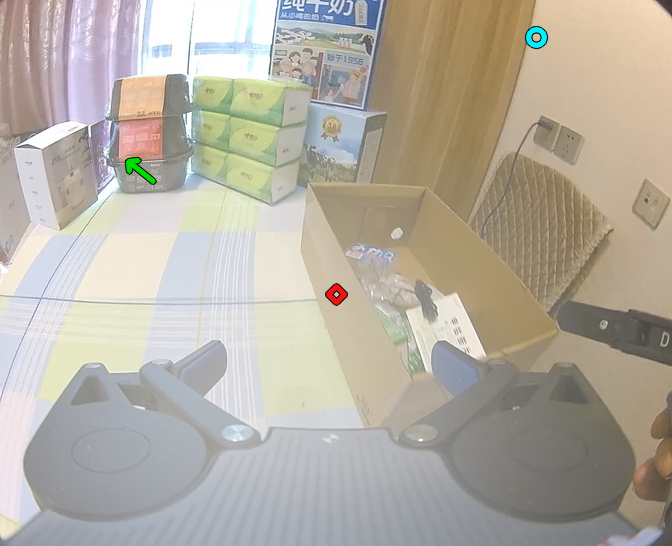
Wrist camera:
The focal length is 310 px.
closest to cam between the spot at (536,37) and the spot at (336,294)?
the spot at (336,294)
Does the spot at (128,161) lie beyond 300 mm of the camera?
yep
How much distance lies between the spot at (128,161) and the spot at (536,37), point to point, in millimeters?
1173 mm
